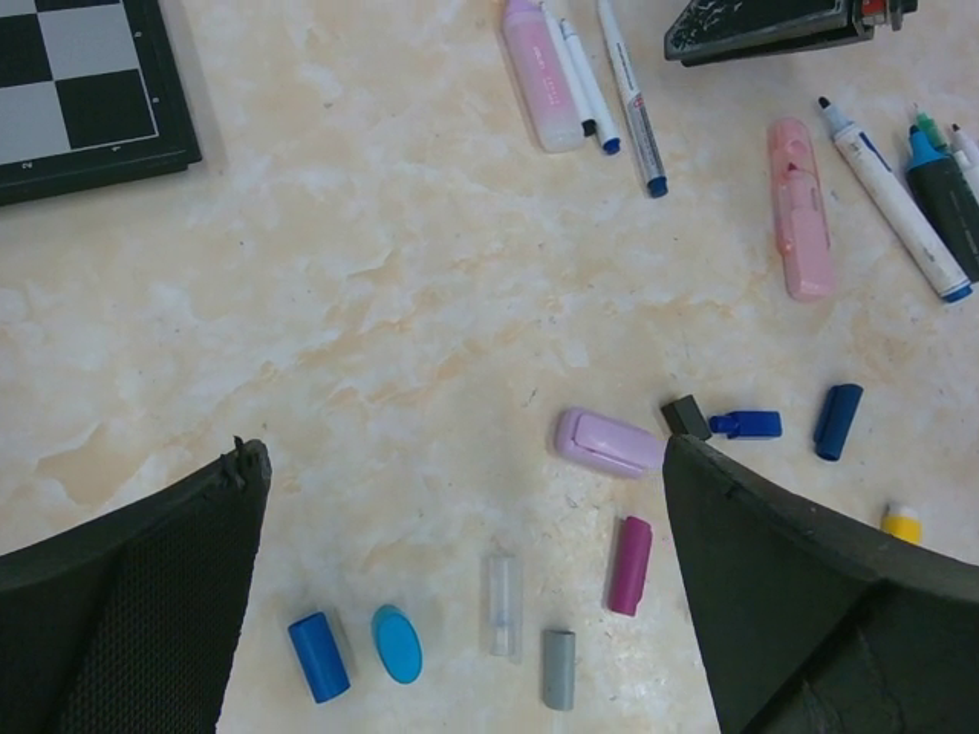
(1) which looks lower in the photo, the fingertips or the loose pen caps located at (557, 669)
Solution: The loose pen caps located at (557, 669)
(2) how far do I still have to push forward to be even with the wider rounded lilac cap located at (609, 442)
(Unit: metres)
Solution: Approximately 0.08 metres
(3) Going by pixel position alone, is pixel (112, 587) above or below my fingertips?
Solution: Below
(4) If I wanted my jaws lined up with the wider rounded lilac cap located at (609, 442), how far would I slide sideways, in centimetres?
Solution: Right: 6 centimetres
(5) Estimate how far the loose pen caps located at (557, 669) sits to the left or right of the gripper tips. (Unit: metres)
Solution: Right: 0.04 metres
